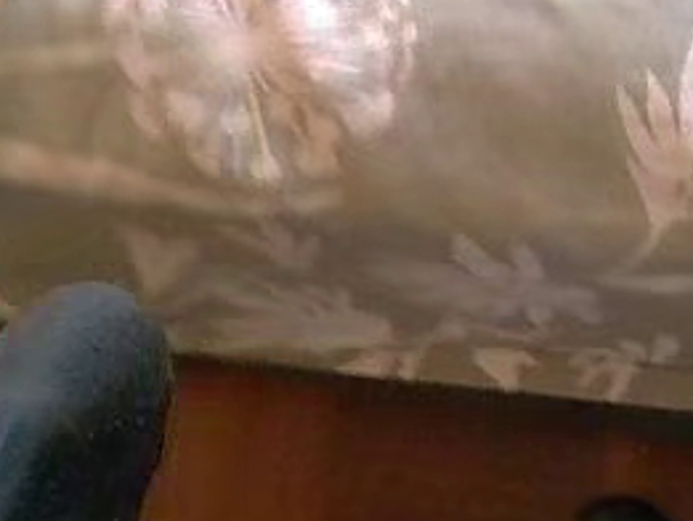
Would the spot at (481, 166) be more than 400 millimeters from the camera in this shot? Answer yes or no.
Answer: no
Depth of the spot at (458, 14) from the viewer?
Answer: 284 millimeters
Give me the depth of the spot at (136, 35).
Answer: 294 millimeters
